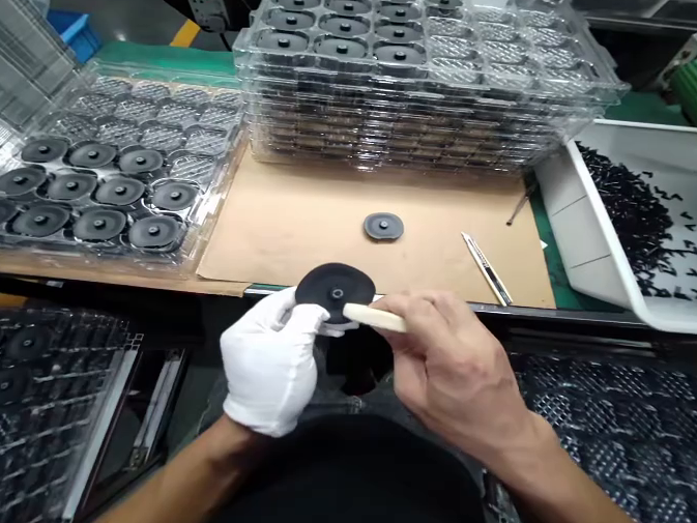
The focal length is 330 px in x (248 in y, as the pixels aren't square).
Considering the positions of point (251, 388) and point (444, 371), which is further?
point (251, 388)

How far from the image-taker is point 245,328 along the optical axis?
0.255 meters

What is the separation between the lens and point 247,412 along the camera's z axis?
9.58 inches

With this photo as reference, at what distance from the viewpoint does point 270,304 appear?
0.874 ft

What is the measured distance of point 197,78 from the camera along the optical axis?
550mm

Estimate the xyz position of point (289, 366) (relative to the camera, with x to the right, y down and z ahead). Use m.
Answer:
(-0.041, 0.094, 0.244)

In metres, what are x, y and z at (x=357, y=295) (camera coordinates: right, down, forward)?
(0.007, 0.036, 0.281)

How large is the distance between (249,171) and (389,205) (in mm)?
247

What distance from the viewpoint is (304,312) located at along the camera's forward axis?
265mm

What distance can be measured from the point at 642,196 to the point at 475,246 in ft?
1.183

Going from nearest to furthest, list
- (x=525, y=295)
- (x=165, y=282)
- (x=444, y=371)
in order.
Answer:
(x=444, y=371), (x=165, y=282), (x=525, y=295)

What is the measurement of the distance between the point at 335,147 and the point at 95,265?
1.373 ft

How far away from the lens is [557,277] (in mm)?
529

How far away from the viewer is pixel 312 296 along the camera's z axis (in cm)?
27.3

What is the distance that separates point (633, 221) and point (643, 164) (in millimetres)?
212

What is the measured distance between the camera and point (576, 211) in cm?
49.4

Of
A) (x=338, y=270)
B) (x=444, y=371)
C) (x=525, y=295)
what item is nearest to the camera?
(x=444, y=371)

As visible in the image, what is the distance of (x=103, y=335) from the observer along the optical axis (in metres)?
0.610

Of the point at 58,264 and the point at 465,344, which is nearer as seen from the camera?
the point at 465,344

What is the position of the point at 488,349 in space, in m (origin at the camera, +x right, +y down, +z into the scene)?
(0.087, 0.071, 0.225)

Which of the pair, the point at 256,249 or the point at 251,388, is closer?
the point at 251,388

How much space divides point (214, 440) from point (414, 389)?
0.142 meters

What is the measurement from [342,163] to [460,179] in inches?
8.59
